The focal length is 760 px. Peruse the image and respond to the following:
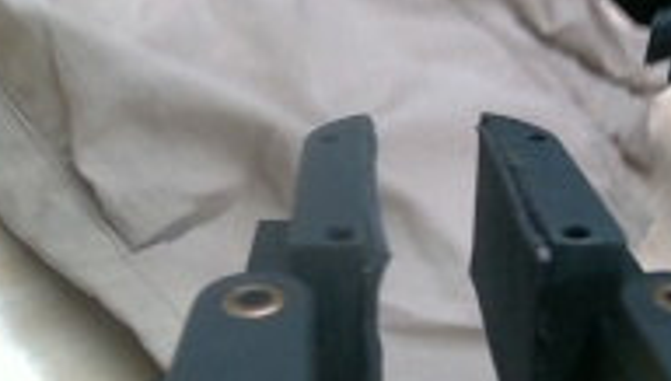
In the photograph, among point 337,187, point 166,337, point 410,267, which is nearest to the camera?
point 337,187

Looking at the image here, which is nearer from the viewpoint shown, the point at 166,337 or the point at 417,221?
the point at 166,337

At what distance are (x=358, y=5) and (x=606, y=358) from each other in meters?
0.303

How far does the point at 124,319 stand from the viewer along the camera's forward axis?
18.3cm

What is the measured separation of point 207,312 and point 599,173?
1.189 ft

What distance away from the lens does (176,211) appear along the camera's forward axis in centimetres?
21.9

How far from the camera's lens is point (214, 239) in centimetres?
22.2

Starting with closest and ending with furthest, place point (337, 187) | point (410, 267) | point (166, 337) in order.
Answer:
point (337, 187), point (166, 337), point (410, 267)

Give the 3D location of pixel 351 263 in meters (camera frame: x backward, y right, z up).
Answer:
(-0.078, 0.002, -0.007)

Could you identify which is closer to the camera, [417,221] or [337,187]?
[337,187]

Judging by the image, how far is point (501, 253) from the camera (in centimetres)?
9.0

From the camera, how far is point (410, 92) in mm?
334

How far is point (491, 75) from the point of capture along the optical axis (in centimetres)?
39.1

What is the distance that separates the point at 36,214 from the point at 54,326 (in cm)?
3.0

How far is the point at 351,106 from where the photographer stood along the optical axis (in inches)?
11.86

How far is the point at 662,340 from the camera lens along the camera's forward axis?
0.214ft

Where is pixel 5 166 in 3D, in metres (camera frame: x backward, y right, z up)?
(-0.199, -0.086, 0.007)

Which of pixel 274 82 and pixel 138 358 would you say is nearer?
pixel 138 358

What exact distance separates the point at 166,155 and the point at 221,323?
16.4 centimetres

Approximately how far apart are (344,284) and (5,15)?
174mm

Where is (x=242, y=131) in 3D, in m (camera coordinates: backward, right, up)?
(-0.242, -0.029, 0.019)

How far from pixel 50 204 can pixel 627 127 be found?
0.355 m

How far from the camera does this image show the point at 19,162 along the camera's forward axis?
0.665 feet
